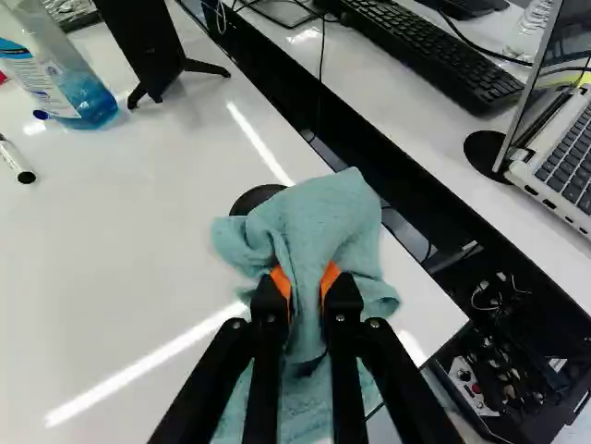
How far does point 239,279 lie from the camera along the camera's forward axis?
0.685 feet

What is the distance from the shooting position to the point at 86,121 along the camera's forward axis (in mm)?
279

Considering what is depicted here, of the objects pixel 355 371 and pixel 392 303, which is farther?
pixel 392 303

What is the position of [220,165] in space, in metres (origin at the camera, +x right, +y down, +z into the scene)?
(-0.103, -0.081, 0.270)

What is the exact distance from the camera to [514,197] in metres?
0.248

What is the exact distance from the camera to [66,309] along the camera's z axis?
19.3 cm

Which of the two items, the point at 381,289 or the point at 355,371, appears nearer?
the point at 355,371

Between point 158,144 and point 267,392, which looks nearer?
point 267,392

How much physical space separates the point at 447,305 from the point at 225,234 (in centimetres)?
21.1

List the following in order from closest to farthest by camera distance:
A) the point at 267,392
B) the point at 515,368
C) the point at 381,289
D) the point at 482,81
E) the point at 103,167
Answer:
the point at 267,392 → the point at 381,289 → the point at 103,167 → the point at 482,81 → the point at 515,368

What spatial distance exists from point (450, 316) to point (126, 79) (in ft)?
1.790

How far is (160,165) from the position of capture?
0.268 m

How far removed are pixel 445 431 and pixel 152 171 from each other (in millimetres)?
331

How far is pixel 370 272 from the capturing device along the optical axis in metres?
0.180

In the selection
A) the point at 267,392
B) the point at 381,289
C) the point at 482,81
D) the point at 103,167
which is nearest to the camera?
the point at 267,392

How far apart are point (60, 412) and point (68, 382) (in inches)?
0.82

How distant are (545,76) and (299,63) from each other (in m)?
0.311

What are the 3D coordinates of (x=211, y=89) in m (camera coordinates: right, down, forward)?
(-0.141, -0.216, 0.335)

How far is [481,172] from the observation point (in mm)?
262

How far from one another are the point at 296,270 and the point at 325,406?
0.096 metres

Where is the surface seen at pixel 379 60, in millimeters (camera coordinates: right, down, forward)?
(126, -284, 365)

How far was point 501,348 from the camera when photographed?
0.715 metres

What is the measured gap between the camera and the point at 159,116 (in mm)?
307
